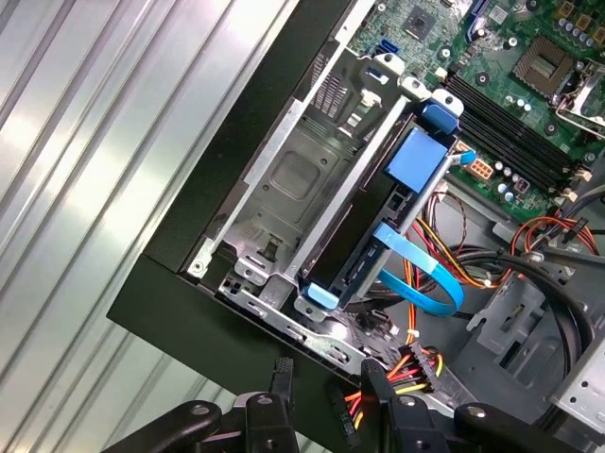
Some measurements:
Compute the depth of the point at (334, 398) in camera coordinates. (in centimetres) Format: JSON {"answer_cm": 17.2}
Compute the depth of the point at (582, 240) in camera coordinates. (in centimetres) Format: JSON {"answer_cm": 29.1}
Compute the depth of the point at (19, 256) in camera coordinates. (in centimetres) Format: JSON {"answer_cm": 34.1}
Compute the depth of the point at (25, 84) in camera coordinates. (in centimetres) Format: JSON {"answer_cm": 32.5}
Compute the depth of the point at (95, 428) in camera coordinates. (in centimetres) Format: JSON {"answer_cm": 35.7}
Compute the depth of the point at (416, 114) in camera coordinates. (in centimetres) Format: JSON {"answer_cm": 18.5}
